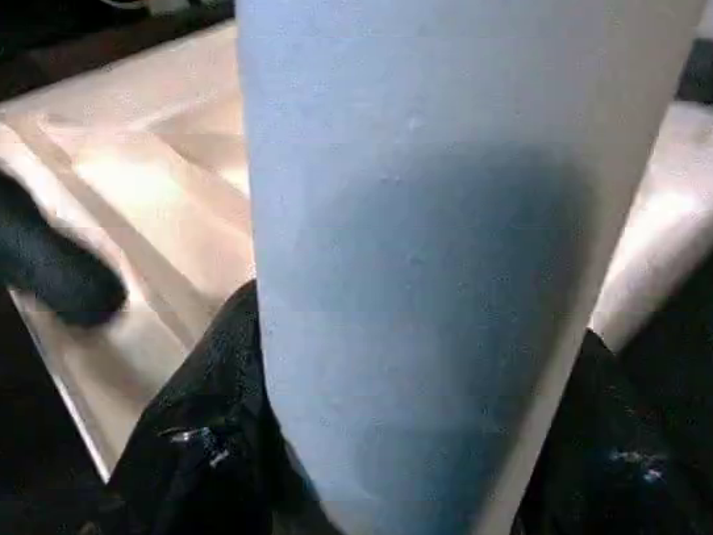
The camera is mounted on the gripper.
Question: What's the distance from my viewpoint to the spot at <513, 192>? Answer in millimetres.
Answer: Approximately 49 millimetres.

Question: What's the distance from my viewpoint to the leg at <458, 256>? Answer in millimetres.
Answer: Approximately 52 millimetres.

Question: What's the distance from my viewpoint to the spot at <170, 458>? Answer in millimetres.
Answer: Approximately 63 millimetres.

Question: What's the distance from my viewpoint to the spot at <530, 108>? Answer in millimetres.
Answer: Approximately 45 millimetres.

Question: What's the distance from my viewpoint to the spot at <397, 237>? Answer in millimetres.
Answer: Approximately 51 millimetres.

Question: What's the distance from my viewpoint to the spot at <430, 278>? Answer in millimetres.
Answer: Approximately 53 millimetres.

